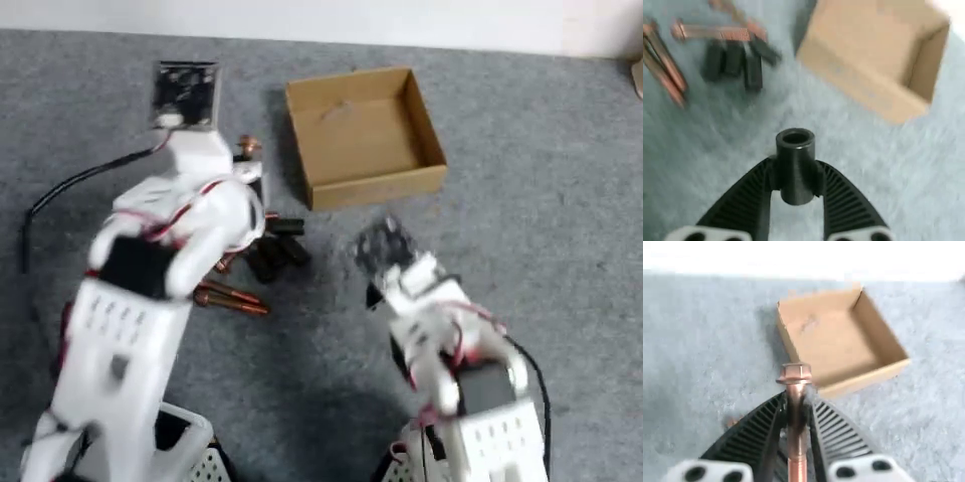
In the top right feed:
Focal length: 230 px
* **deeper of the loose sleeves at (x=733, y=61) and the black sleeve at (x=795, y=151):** the loose sleeves
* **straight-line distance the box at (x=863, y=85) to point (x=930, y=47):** 14.1 cm
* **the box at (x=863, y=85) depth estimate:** 25.4 cm
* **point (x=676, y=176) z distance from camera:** 19.2 cm
